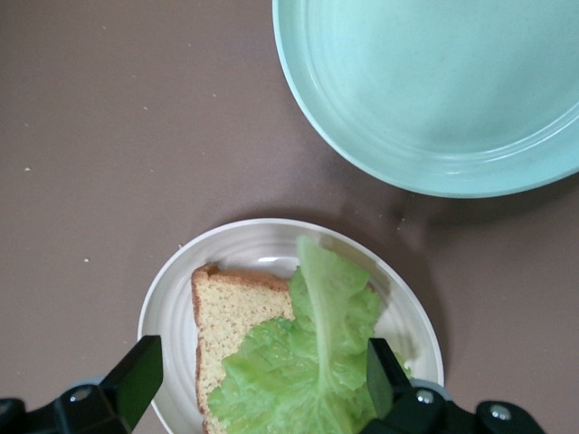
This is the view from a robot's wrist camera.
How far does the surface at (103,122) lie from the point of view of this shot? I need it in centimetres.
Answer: 25.0
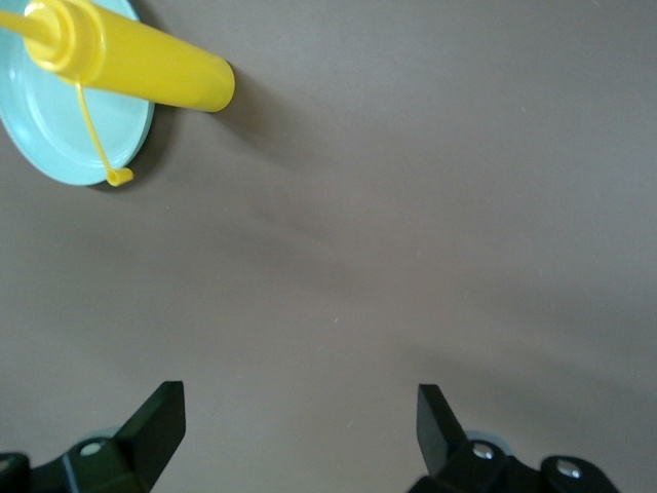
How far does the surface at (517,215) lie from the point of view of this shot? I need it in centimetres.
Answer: 29.3
